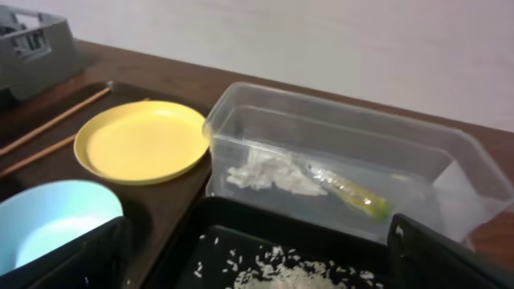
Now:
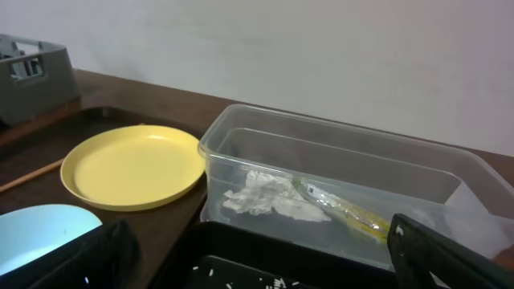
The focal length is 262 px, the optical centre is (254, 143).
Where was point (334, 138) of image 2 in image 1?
[334, 116]
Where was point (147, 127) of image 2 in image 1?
[152, 103]
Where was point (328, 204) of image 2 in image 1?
[325, 180]
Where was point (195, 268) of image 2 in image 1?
[202, 237]
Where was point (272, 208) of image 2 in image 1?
[272, 183]
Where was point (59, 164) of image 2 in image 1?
[71, 139]
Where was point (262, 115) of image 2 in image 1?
[264, 93]
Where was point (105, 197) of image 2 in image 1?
[117, 172]
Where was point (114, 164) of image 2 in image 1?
[123, 139]
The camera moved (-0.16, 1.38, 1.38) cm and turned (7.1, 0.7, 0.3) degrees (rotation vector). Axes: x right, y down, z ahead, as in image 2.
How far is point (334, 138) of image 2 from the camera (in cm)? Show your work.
In image 1: (334, 116)
Lens distortion: small
Corrected for the turn = (334, 116) rotated by (-7.1, -0.7, -0.3) degrees = (330, 148)
Shift in y = 148 - 138 = 10 px
Pixels from centre = 148 - 143 = 5 px
Depth = (focal length * move down - pixels from centre * move ahead) / shift = (262 * 1.38 - 5 * 1.38) / 10 = (361.56 - 6.9) / 10 = 354.66 / 10 = 35.5 cm
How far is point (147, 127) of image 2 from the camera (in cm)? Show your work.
In image 1: (152, 103)
Lens distortion: small
Corrected for the turn = (152, 103) rotated by (-7.1, -0.7, -0.3) degrees = (149, 136)
Shift in y = 136 - 127 = 9 px, too small to triangulate
Depth ≈ 43.1 cm
